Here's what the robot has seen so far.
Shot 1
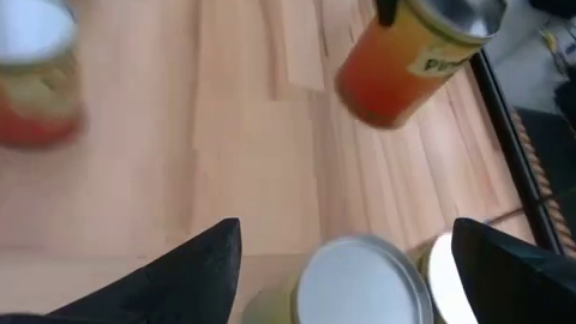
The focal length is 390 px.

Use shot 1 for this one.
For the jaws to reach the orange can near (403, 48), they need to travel 1.7 inches to the right, 1.5 inches up and 6.1 inches forward.
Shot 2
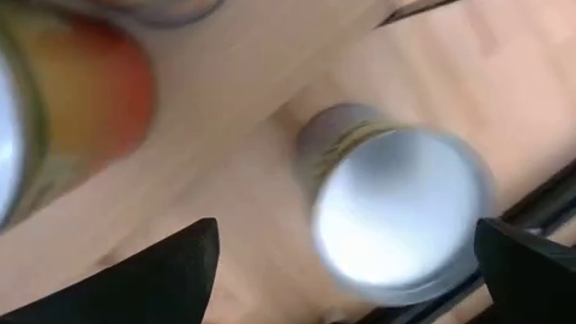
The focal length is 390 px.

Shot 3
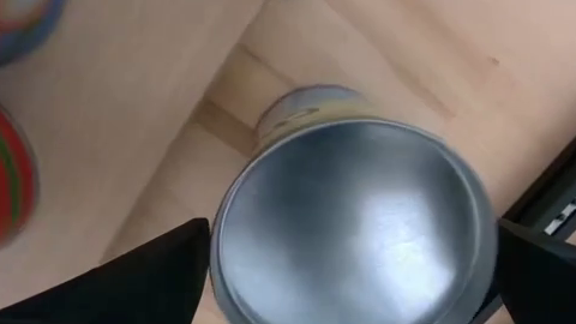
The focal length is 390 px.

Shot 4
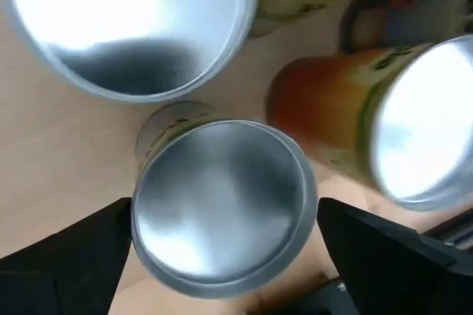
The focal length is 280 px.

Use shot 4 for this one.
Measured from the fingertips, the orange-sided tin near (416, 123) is 3.0 inches away.
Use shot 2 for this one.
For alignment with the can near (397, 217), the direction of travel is right.
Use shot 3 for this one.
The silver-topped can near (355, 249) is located 0.5 inches from the end effector's fingertips.
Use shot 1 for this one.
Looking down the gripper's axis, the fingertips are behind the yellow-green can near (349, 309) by 1.6 inches.
